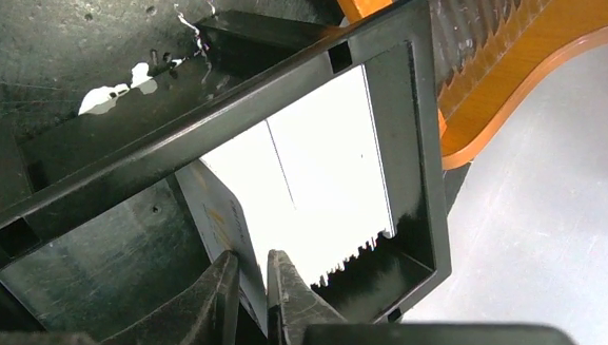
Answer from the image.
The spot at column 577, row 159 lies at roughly 313 mm from the camera.
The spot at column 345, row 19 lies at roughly 218 mm from the camera.
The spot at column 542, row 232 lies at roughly 321 mm from the camera.
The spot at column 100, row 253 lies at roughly 186 mm from the camera.
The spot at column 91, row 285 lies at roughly 187 mm from the camera.
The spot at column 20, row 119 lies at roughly 152 mm from the camera.
